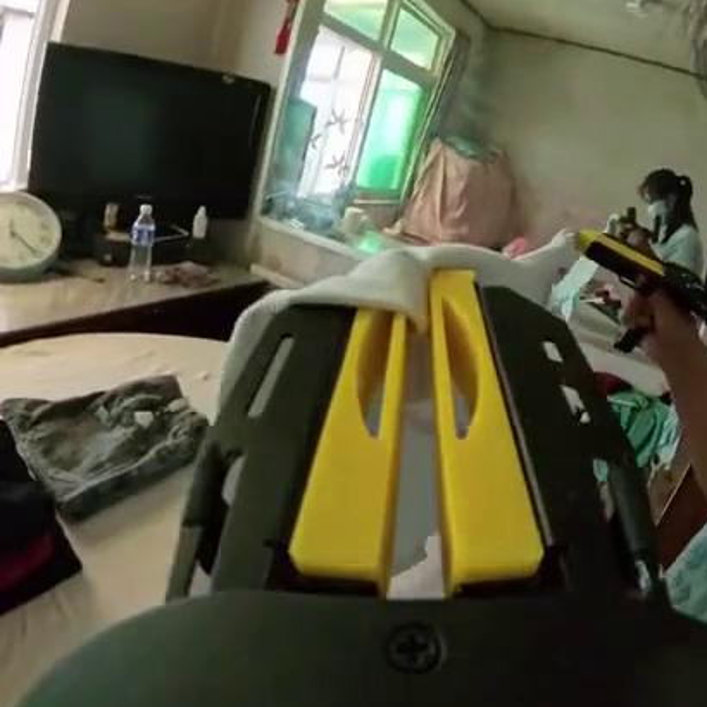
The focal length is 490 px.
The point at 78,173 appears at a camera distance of 1.46 m.
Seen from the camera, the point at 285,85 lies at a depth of 1.66 m.
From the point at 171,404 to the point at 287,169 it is 1.26 m.
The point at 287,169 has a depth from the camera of 1.89 m.
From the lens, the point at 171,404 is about 0.95 m away.
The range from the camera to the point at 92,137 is 1.43 m.
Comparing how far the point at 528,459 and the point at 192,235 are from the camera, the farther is the point at 192,235.
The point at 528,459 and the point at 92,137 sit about 1.80 m from each other.
